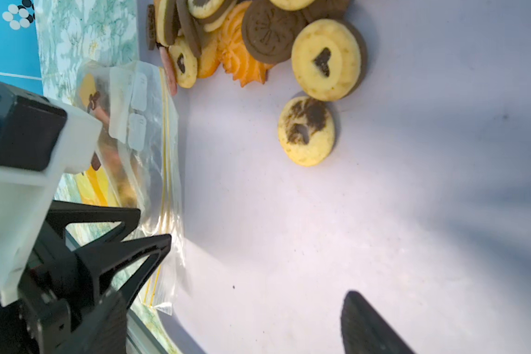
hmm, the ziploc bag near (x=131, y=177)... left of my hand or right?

left

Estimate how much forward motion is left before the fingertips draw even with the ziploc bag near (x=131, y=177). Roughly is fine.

about 19 centimetres

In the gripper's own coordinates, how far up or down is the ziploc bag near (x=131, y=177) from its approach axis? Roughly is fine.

8 centimetres down

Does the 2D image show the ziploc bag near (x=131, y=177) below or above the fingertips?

above

